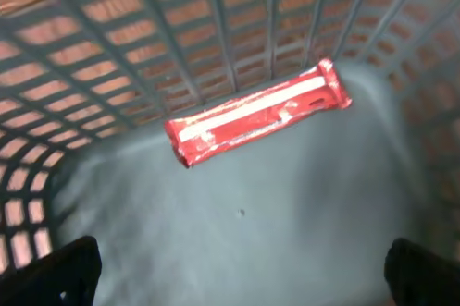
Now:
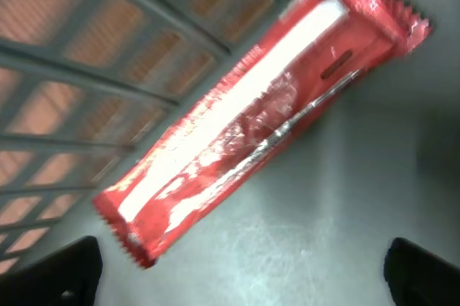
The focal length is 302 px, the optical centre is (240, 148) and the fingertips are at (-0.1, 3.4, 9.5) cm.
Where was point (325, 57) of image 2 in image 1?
[312, 97]
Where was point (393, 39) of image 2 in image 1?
[338, 101]
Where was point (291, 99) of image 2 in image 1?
[295, 108]
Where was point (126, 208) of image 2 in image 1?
[183, 134]
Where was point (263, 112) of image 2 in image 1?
[281, 108]
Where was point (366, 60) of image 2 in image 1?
[327, 104]
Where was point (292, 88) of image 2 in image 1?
[296, 103]
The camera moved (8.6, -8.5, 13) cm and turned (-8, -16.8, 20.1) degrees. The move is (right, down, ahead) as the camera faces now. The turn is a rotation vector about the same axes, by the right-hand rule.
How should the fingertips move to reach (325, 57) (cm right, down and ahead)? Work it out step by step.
Match in image 1: (312, 97)
Lens distortion: small
With the camera's turn undone = (312, 97) rotated by (8, 16.8, -20.1) degrees = (384, 2)
Shift in x = 384 - 325 = 59 px
Pixels from centre = 384 - 240 = 144 px
Depth = (focal length × move right - pixels from centre × move ahead) / shift = (302 × 8.6 - 144 × 13) / 59 = (2597.2 - 1872) / 59 = 725.2 / 59 = 12.3 cm
Right of the camera = (x - centre x) × depth / focal length = (325 - 240) × 12.3 / 302 = 3.5 cm
Down from the camera = (y - centre y) × depth / focal length = (57 - 148) × 12.3 / 302 = -3.7 cm
From the fingertips = (right, down, depth) - fingertips = (3.5, -3.7, 12.3) - (-0.1, 3.4, 9.5) = (3.6, -7.1, 2.8) cm
Between the fingers? no
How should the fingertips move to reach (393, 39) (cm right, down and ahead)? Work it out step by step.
Match in image 1: (338, 101)
Lens distortion: small
With the camera's turn undone = (338, 101) rotated by (8, 16.8, -20.1) degrees = (418, -8)
Shift in y = -8 - 39 = -47 px
Pixels from centre = -8 - 148 = -156 px
Depth = (focal length × move down - pixels from centre × move ahead) / shift = (302 × (-8.5) - (-156) × 13) / (-47) = (-2567 - (-2028)) / (-47) = -539 / (-47) = 11.5 cm
Right of the camera = (x - centre x) × depth / focal length = (393 - 240) × 11.5 / 302 = 5.8 cm
Down from the camera = (y - centre y) × depth / focal length = (39 - 148) × 11.5 / 302 = -4.2 cm
From the fingertips = (right, down, depth) - fingertips = (5.8, -4.2, 11.5) - (-0.1, 3.4, 9.5) = (5.9, -7.6, 2.0) cm
Between the fingers? no
